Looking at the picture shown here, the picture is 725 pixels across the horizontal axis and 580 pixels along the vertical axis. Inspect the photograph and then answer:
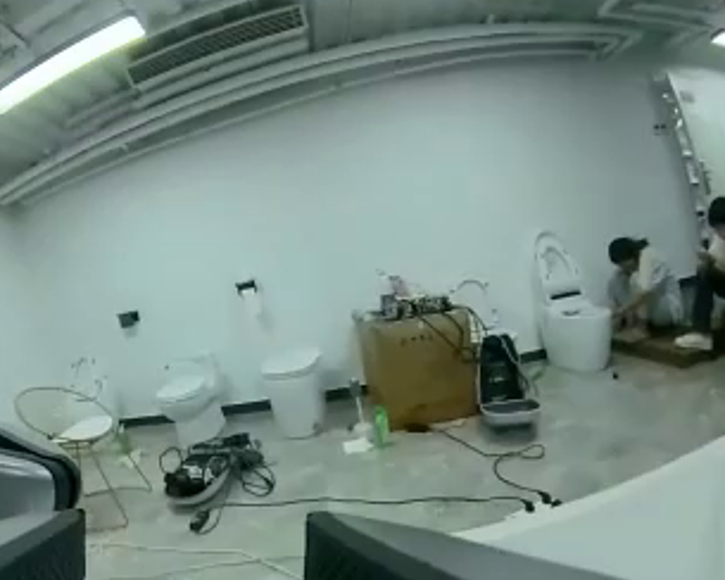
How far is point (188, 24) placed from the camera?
1.97 meters

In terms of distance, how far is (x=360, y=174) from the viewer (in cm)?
299.0

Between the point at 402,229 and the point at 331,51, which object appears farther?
the point at 402,229

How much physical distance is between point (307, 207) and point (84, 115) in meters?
2.05

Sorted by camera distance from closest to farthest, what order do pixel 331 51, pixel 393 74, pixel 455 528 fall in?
pixel 455 528, pixel 331 51, pixel 393 74

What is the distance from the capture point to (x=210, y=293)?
2.81m

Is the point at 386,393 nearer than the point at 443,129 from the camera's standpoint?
Yes

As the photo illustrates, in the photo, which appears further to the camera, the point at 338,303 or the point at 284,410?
the point at 338,303

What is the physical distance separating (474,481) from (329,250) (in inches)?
76.67

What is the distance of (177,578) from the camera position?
974mm

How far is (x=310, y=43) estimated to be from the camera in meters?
2.64

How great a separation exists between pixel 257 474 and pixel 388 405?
879mm

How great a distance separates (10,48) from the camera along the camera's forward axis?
1.29 meters

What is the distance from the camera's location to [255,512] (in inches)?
56.85

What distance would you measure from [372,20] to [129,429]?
161.64 inches

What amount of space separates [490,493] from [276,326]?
77.90 inches

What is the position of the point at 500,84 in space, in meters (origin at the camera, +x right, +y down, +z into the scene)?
(1.307, -1.765, 3.213)

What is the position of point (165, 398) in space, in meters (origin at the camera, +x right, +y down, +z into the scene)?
(-1.248, 0.715, 2.037)

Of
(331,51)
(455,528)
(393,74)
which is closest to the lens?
(455,528)

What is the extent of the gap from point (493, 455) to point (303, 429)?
113.8 cm

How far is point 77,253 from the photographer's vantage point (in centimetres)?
261.8

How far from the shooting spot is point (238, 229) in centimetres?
284.6

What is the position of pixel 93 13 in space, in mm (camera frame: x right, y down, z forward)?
(-1360, -1748, 1481)
